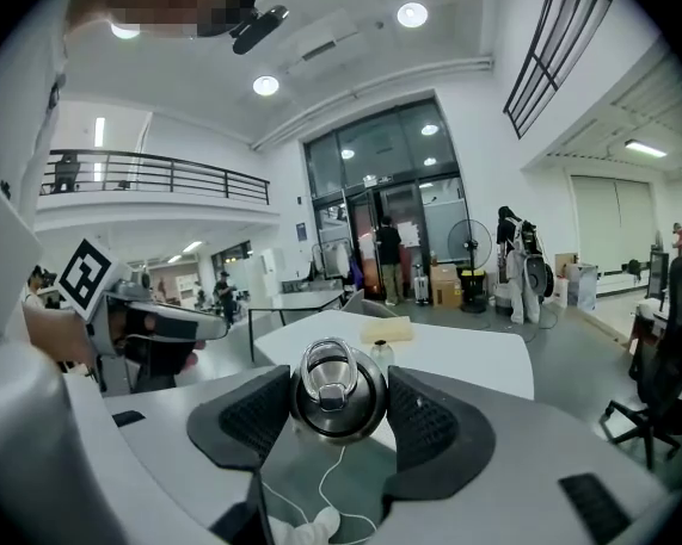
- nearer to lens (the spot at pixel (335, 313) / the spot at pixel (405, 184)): The spot at pixel (335, 313)
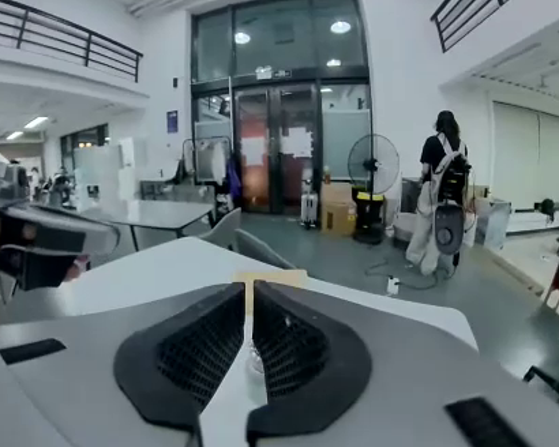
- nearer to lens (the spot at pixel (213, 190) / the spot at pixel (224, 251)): The spot at pixel (224, 251)
